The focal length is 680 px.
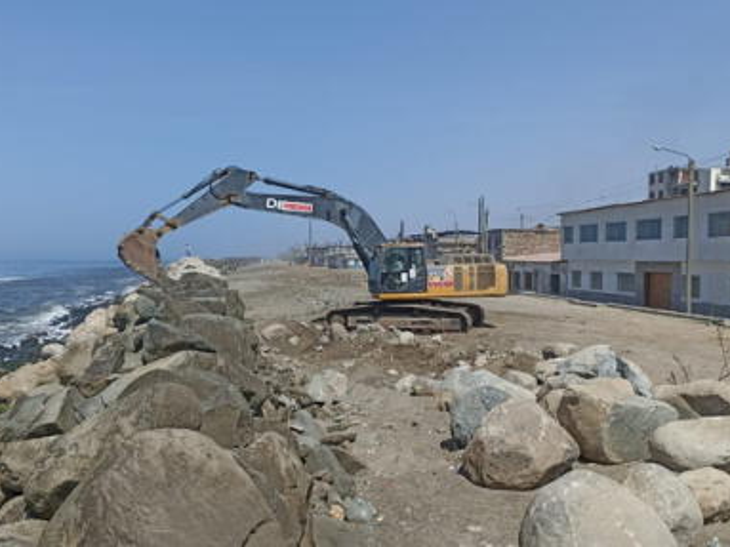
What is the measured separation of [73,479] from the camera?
15.5 feet

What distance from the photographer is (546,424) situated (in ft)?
22.9

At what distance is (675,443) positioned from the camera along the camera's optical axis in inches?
275

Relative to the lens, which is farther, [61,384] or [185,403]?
[61,384]

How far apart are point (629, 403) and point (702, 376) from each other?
314 inches

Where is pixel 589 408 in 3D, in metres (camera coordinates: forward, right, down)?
(7.58, 2.44, 1.48)

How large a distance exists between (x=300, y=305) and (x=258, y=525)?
26499 mm

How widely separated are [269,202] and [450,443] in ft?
38.1

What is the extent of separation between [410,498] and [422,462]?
1.10 meters

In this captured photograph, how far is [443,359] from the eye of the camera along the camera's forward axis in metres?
14.3

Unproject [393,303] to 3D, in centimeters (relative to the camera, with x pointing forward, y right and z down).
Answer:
(1954, 79, 88)

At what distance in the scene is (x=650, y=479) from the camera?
581cm

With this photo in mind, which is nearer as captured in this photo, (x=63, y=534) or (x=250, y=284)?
(x=63, y=534)

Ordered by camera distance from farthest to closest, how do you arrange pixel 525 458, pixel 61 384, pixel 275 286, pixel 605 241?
pixel 275 286
pixel 605 241
pixel 61 384
pixel 525 458

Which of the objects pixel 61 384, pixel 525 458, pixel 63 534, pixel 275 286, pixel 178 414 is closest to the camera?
pixel 63 534

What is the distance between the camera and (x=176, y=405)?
18.2 ft

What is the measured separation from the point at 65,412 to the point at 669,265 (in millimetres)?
28739

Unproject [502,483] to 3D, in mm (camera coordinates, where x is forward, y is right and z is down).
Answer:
(6823, 1347, 2076)

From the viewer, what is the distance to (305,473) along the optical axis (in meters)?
5.96

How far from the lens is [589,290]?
3607cm

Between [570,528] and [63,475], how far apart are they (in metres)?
3.63

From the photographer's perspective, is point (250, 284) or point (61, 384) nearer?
point (61, 384)

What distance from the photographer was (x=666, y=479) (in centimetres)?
586
